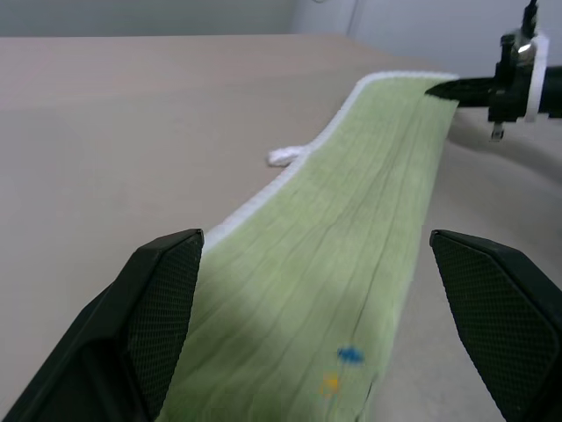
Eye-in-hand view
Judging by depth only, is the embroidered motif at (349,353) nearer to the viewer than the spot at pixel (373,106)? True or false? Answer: True
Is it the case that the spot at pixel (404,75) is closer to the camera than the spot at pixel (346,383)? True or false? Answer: False
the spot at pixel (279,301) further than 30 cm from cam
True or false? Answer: False
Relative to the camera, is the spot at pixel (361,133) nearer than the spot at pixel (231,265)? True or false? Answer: False
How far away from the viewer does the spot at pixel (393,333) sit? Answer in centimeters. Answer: 18.4 cm
